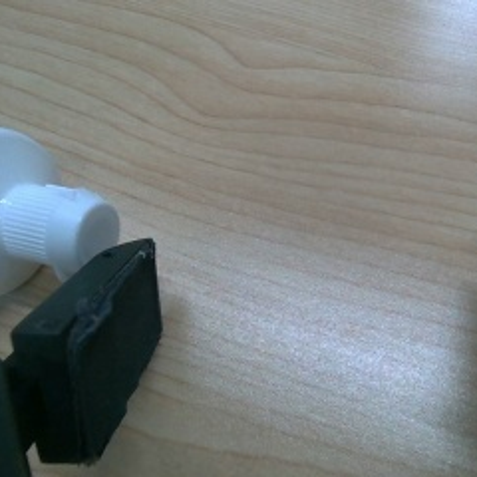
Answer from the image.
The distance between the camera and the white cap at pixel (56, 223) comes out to 83mm.
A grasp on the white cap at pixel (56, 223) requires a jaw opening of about 16mm.
